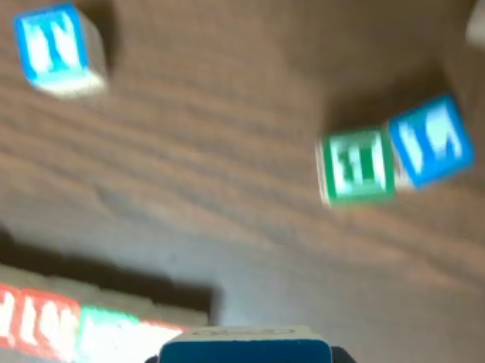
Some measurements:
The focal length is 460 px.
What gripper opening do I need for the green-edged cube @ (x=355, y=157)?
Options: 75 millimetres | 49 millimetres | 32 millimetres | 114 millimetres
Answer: 32 millimetres
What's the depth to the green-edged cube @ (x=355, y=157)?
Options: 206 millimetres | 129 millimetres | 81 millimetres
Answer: 206 millimetres
